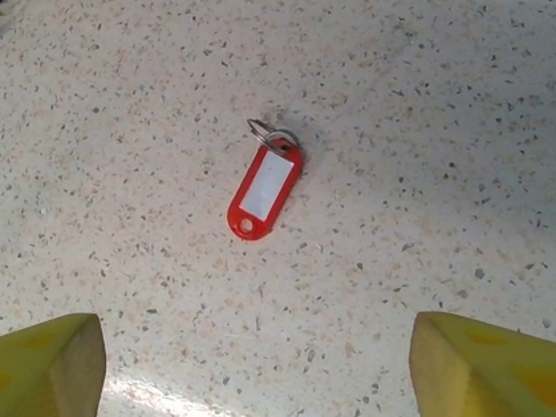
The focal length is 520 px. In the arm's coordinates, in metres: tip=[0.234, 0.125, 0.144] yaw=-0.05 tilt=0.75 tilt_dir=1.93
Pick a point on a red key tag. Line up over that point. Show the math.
Red key tag: at (275, 170)
Going straight down, the gripper lands at: (368, 293)
Offset right in the image: about -0.039 m
Offset up in the image: about 0.054 m
Image right, in the arm's axes = (cos(yaw), sin(yaw)) = (cos(-0.05), sin(-0.05)) = (0.999, -0.050)
Image up, in the arm's axes = (-sin(yaw), cos(yaw)) = (0.050, 0.999)
Move = offset right * image right + offset up * image up = -0.039 * (0.999, -0.050) + 0.054 * (0.050, 0.999) = (-0.036, 0.056) m
Goal = tip + move = (0.234, 0.125) + (-0.036, 0.056) = (0.198, 0.181) m
Distance to move = sqrt((-0.036)^2 + 0.056^2) = 0.067 m
Lined up before the move (within 0.02 m)? 0.067 >= 0.02, so no
